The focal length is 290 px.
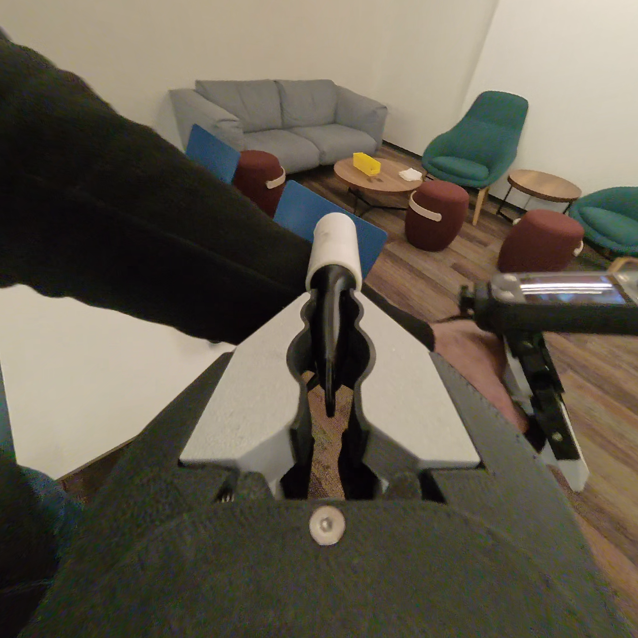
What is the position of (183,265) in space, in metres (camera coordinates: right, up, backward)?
(-0.080, 0.031, -0.181)

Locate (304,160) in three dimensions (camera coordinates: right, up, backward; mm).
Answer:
(-127, 1530, -2904)

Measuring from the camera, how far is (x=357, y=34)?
11.520ft

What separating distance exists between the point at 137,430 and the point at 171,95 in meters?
3.350

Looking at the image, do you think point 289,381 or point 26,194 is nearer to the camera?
point 289,381

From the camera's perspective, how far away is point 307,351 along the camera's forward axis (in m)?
0.108

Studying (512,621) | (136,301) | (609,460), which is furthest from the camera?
(609,460)

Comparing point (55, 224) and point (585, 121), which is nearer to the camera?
point (55, 224)

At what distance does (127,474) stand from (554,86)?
12.383 ft

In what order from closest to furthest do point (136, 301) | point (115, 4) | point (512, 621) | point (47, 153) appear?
point (512, 621) < point (47, 153) < point (136, 301) < point (115, 4)

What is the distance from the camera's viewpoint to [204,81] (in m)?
2.755

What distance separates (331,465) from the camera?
3.990ft

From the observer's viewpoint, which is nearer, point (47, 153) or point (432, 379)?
point (432, 379)

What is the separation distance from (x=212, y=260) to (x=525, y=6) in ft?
12.765

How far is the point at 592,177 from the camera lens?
2.500m

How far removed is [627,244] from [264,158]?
8.893ft

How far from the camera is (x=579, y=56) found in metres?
2.303

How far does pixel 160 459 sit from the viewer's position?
64 millimetres

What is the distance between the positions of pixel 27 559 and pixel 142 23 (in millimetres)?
3555

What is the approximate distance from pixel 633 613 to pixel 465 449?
1667 mm

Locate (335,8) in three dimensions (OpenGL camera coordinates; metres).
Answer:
(0.190, 3.312, -3.197)

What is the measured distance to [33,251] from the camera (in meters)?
0.162

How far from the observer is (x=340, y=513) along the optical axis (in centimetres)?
5.1
